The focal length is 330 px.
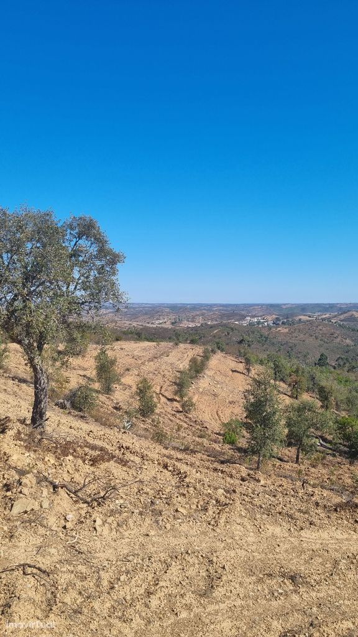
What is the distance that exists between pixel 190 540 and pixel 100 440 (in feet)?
20.5

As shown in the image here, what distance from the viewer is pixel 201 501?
9.42 metres

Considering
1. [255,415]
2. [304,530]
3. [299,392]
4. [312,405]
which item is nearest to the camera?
[304,530]

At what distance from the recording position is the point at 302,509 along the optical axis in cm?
1019

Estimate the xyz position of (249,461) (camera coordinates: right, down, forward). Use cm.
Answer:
(406, 821, 1886)

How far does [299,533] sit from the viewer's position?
29.2 ft

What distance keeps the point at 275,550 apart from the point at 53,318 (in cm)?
844

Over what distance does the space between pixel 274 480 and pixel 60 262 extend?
10958 mm

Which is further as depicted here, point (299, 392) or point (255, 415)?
point (299, 392)

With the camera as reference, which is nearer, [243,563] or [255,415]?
[243,563]

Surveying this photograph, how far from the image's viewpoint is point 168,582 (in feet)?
21.0

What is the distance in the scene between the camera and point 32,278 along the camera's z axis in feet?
33.9

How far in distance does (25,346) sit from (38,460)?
3.66 meters

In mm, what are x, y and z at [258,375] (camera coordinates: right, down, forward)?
(5455, 3884, 22391)

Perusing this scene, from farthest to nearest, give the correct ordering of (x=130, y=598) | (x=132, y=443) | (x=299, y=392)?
(x=299, y=392)
(x=132, y=443)
(x=130, y=598)

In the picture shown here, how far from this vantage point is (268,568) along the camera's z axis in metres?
7.38

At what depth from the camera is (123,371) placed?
151 feet

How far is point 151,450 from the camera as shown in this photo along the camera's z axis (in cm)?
1395

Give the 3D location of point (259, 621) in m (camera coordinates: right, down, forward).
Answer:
(1.46, 5.50, 5.95)

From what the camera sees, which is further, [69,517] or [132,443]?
[132,443]

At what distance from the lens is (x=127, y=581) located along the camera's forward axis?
6152 mm

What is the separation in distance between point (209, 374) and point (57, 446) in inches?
1807

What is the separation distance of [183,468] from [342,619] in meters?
6.21
